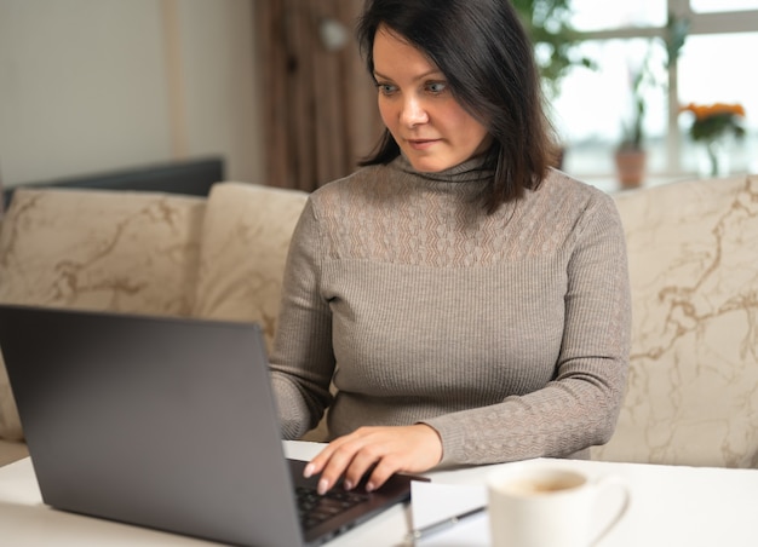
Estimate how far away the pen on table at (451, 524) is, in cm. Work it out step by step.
Edge pixels: (409, 542), (486, 505)
Physical size ≈ 7.6 cm
Size in the image = √((486 − 409)² + (542 − 505)²) = 85 px
Focal length ≈ 1050 px
Depth = focal length × physical size / size in the image = 1050 × 7.6 / 85 = 93.9 cm
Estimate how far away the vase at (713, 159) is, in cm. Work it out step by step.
Edge pixels: (713, 140), (711, 177)
Physical size ≈ 14.6 cm
Size in the image = √((713 − 711)² + (177 − 140)²) = 37 px
Depth = focal length × physical size / size in the image = 1050 × 14.6 / 37 = 414.3 cm
